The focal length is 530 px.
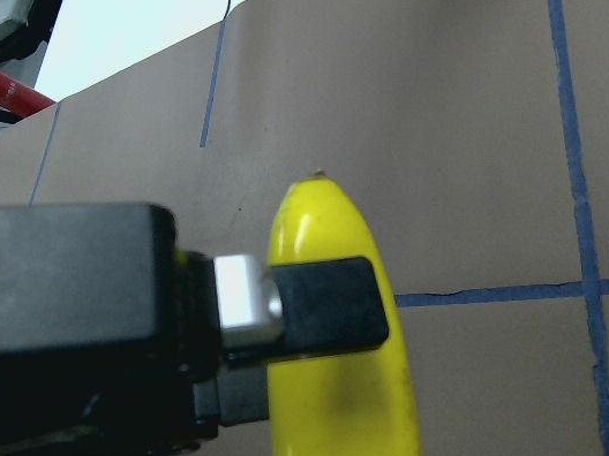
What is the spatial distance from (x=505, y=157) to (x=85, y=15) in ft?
3.823

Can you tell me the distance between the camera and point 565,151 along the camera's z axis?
38.0 centimetres

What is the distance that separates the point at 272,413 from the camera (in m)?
0.137

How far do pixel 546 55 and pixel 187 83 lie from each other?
18.00 inches

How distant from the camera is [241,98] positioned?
628mm

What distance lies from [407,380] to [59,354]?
0.087 metres

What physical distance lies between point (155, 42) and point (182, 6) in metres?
0.084

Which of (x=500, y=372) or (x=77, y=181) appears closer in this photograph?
(x=500, y=372)

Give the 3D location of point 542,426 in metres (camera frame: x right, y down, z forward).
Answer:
(0.147, 0.123, 0.331)

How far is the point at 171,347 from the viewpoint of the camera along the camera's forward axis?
0.083 metres

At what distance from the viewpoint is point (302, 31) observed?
1.968 ft

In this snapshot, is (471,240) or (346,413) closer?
(346,413)

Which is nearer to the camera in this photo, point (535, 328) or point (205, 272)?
point (205, 272)

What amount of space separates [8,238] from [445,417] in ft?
1.133

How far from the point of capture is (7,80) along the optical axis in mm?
1076

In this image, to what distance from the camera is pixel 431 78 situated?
0.470 meters

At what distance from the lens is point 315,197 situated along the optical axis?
0.152m

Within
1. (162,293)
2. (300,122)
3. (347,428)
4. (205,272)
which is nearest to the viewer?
(162,293)

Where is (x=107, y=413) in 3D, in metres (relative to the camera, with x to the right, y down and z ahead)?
(-0.048, 0.045, 0.129)

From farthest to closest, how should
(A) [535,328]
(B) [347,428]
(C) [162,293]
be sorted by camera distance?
1. (A) [535,328]
2. (B) [347,428]
3. (C) [162,293]

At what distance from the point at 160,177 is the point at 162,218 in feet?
1.993

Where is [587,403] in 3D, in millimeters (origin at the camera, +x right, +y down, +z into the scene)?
(170, 105, 321)

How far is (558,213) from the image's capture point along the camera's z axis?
36.8cm
